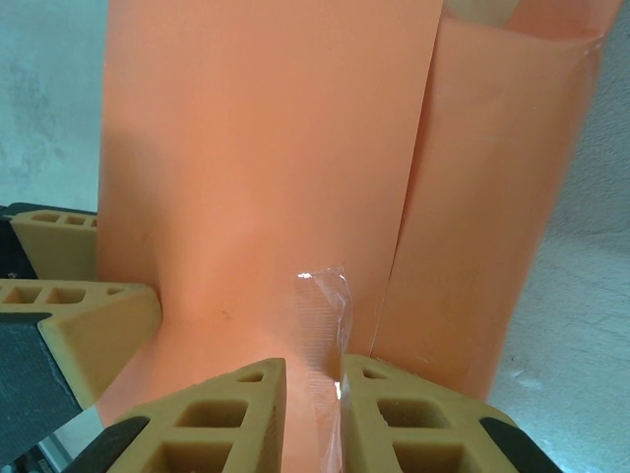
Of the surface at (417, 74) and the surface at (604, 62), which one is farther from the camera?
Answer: The surface at (604, 62)
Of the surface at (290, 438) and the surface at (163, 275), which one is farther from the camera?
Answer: The surface at (163, 275)
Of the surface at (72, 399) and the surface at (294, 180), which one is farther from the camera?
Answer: The surface at (72, 399)
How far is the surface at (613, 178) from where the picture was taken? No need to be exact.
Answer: 11 cm
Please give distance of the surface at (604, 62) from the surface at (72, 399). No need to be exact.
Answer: 19 cm
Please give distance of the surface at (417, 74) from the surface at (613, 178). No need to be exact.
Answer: 8 cm
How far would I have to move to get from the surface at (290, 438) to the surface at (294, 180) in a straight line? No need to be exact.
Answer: 7 cm
